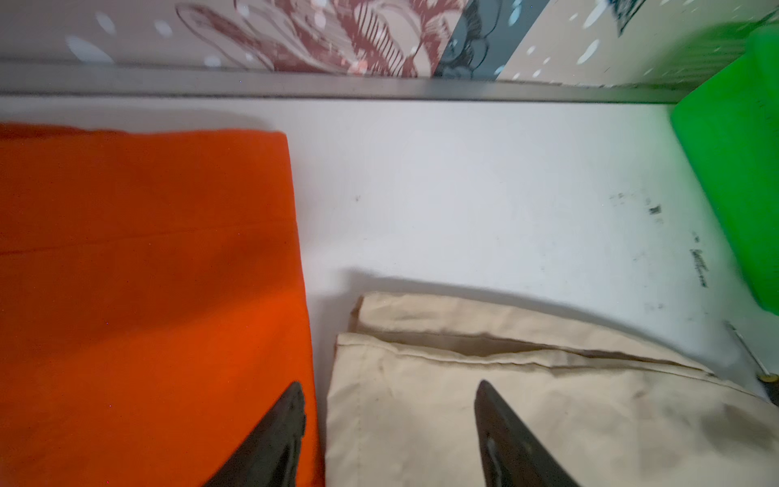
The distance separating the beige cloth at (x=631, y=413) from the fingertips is 277mm.
